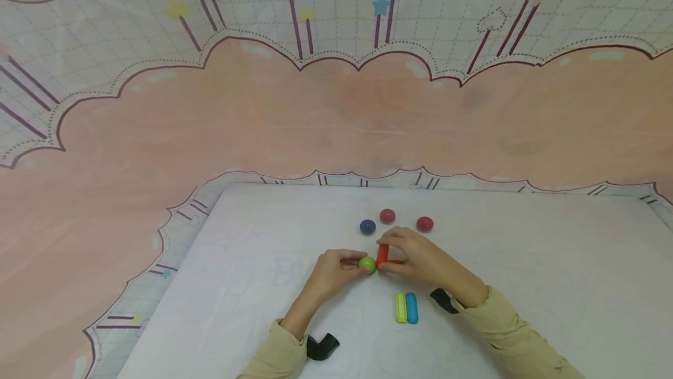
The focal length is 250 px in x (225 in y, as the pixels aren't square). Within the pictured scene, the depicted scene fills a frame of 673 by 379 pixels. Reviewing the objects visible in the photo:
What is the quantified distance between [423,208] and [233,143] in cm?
44.7

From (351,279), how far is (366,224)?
13.5cm

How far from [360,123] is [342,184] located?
233 millimetres

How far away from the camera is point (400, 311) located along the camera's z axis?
431 mm

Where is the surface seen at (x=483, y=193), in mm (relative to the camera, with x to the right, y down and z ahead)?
(338, 9, 605)

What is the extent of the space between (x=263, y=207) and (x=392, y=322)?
39.2 cm

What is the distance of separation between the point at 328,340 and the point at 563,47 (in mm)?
564

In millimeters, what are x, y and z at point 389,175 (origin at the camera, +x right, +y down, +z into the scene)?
(107, -38, 584)

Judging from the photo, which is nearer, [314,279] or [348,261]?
[314,279]

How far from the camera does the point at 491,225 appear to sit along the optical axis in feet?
1.780

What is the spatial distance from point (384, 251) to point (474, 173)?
285 mm

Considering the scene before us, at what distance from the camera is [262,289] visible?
0.481m

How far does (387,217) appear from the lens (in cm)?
55.3

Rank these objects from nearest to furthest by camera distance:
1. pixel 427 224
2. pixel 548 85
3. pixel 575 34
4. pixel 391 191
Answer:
pixel 575 34, pixel 548 85, pixel 427 224, pixel 391 191

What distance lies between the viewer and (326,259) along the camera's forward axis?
0.435 metres

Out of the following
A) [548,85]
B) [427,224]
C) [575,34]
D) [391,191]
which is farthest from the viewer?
[391,191]

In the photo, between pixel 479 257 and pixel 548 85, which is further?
pixel 479 257

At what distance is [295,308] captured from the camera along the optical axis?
376 millimetres

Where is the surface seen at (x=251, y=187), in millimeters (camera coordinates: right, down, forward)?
(-246, -8, 673)

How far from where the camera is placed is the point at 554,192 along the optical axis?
0.579 m

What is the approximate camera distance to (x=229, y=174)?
0.636 meters

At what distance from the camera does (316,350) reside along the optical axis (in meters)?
0.391
